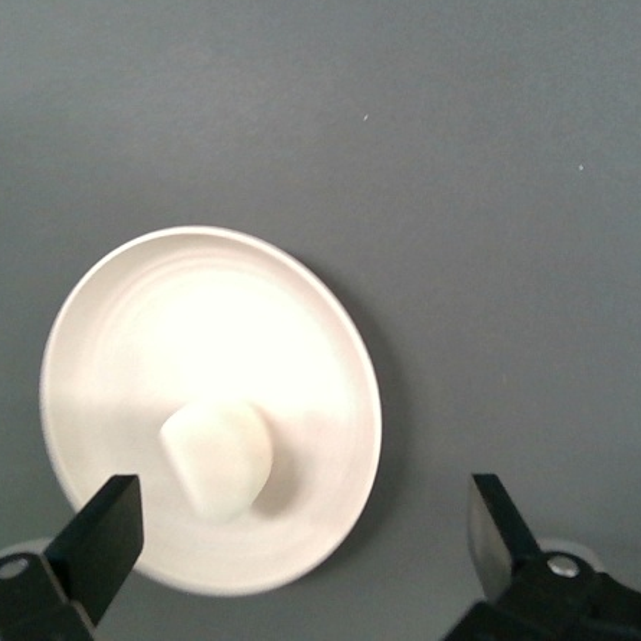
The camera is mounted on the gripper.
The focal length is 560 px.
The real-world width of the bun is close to 5.2 centimetres.
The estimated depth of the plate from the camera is 29.6 centimetres.
